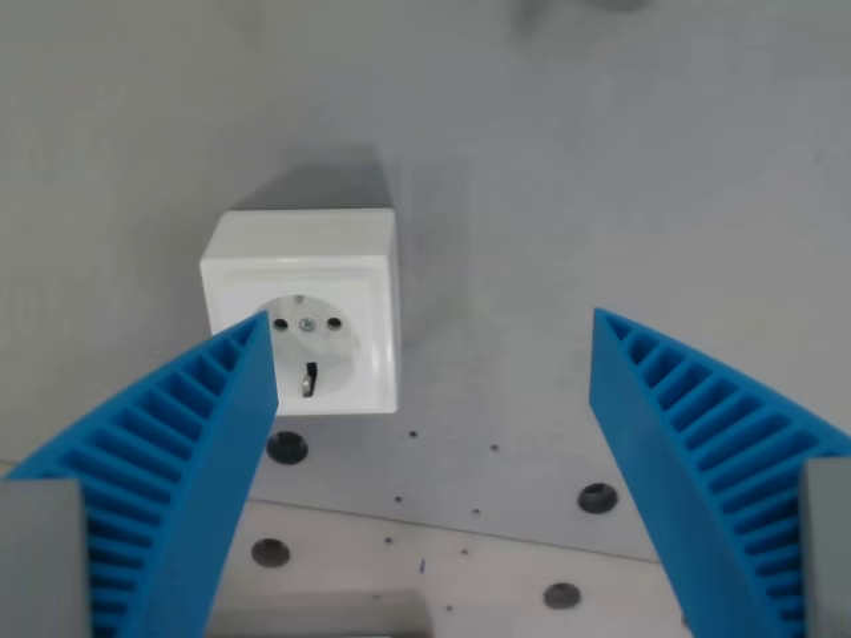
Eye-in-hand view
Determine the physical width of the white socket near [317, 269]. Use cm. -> roughly 6 centimeters
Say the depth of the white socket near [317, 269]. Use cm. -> roughly 26 centimeters
